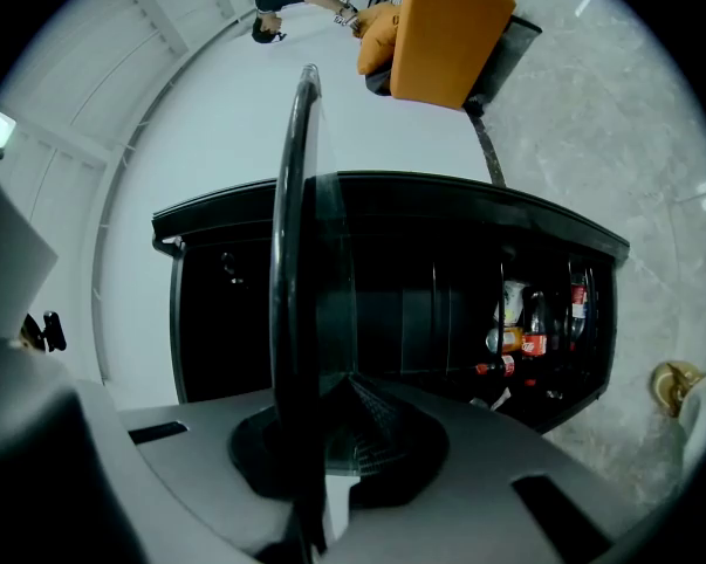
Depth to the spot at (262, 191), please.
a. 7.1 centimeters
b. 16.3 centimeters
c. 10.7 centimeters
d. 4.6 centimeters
b.
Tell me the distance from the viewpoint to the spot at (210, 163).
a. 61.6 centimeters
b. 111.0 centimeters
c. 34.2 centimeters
a.
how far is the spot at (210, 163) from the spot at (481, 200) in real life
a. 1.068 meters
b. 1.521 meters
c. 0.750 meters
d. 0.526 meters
a.
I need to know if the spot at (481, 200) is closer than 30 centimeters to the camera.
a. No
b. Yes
b.
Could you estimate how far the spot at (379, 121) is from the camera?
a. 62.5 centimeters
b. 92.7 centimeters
a.
